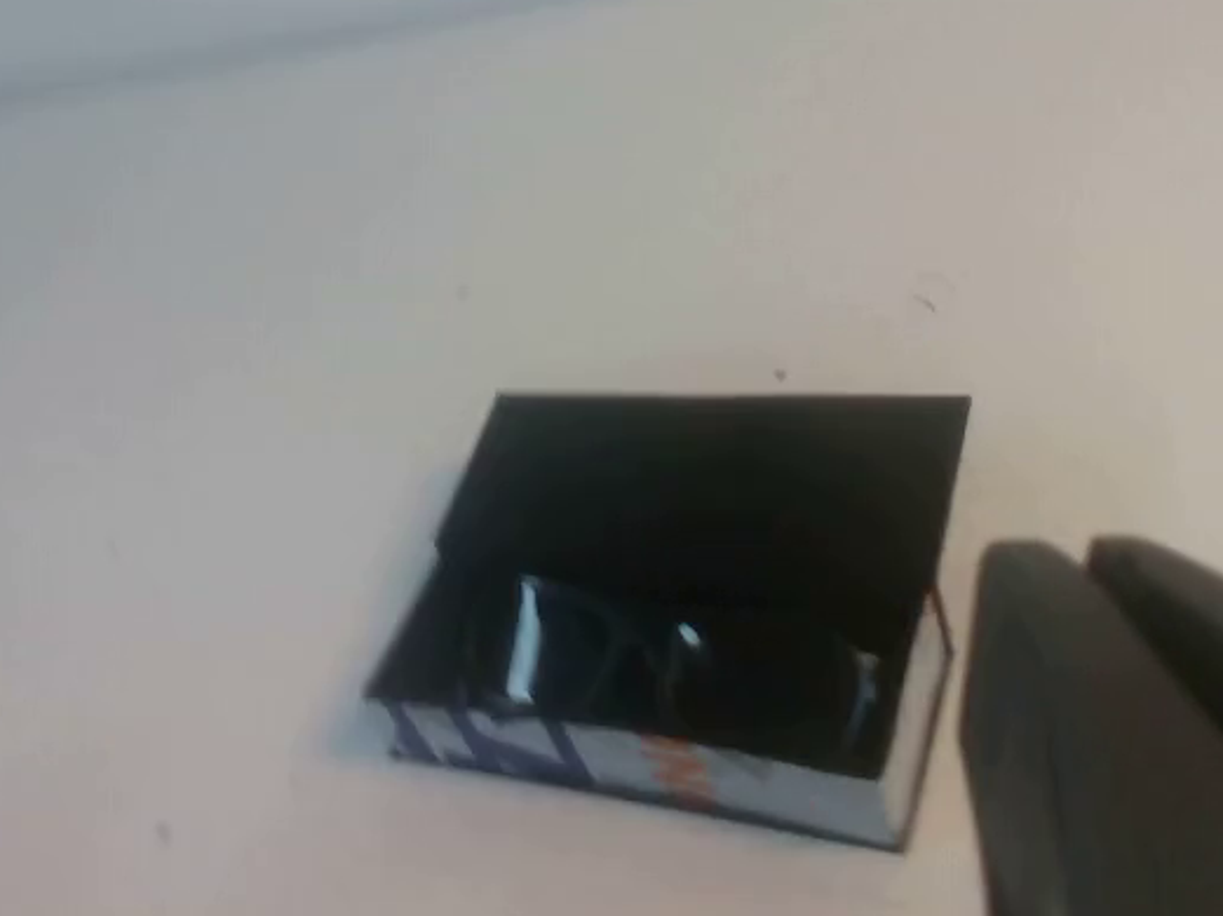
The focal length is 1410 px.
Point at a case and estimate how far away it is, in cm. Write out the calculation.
Position in the image: (618, 764)
Edges: (440, 533), (949, 628)
Size in the image = sqrt((949 - 440)**2 + (628 - 533)**2) = 518 px
Real size ~ 16.4 cm
Depth = focal length * real size / size in the image = 1410 * 16.4 / 518 = 44.6 cm
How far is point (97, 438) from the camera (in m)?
0.66
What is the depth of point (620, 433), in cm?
47.6
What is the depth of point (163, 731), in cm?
51.1
